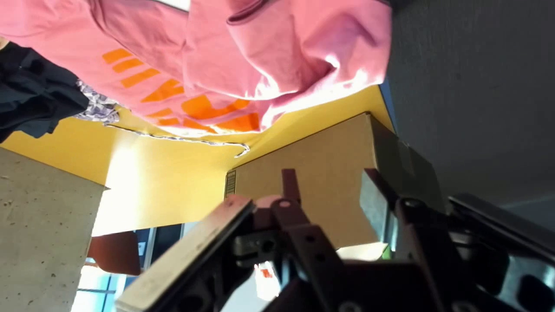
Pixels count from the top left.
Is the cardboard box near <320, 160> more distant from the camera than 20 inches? Yep
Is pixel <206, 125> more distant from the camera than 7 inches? Yep
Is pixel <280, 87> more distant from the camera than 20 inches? Nope
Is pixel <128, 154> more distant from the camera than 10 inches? Yep
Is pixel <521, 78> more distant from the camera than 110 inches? Nope
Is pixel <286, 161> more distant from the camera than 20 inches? Yep
